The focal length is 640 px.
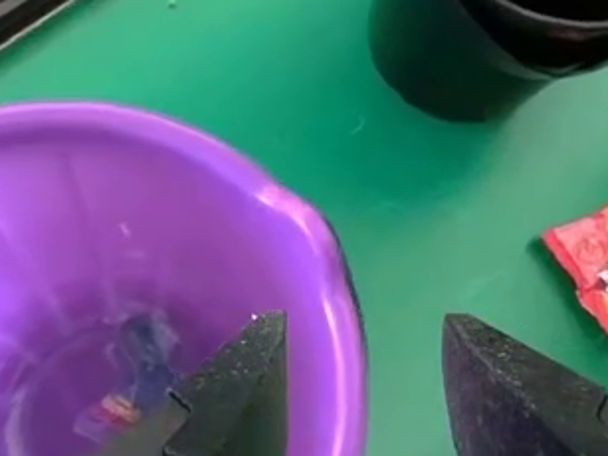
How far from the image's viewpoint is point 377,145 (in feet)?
1.184

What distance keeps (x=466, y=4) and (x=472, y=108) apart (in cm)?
9.2

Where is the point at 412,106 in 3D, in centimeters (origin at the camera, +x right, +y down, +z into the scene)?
(6.3, -7.1, 37.3)

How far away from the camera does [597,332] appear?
0.344m

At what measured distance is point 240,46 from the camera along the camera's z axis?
36.8 centimetres

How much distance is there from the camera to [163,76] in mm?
354

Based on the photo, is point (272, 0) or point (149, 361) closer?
point (149, 361)

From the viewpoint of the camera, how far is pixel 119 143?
19.9cm

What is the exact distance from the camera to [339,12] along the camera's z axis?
0.387 metres

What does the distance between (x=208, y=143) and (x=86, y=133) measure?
3.7 centimetres

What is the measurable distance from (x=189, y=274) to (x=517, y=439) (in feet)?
0.645

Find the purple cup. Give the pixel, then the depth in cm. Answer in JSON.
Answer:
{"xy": [28, 302], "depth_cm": 27.3}

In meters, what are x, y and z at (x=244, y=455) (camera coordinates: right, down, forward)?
(-0.006, 0.024, 0.067)

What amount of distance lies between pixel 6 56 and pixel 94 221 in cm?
16.0

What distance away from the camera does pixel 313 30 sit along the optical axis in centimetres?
38.0

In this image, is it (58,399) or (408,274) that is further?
(408,274)

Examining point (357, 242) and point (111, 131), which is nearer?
point (111, 131)

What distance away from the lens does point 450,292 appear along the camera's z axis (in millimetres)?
339
